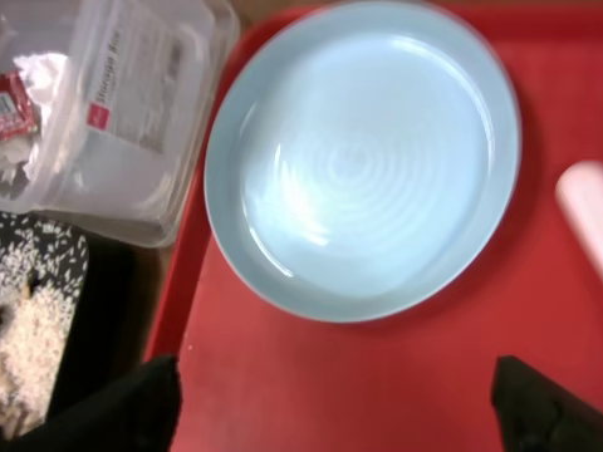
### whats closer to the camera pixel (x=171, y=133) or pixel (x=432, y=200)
pixel (x=432, y=200)

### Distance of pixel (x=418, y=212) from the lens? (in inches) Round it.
approximately 9 in

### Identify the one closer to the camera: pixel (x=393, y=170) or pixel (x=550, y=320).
pixel (x=550, y=320)

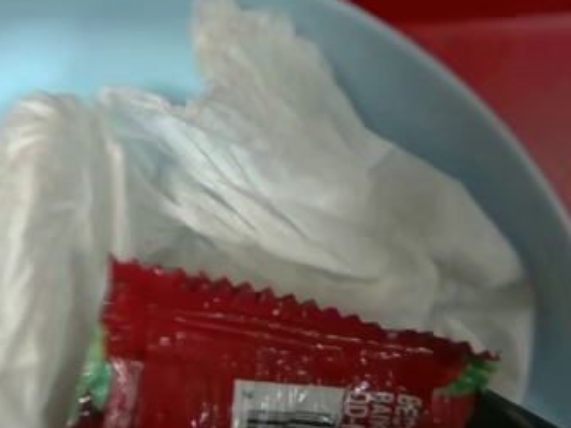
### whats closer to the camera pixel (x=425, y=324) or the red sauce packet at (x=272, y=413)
the red sauce packet at (x=272, y=413)

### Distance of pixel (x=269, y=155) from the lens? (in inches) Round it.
approximately 4 in

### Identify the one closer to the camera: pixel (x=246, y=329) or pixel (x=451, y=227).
pixel (x=246, y=329)

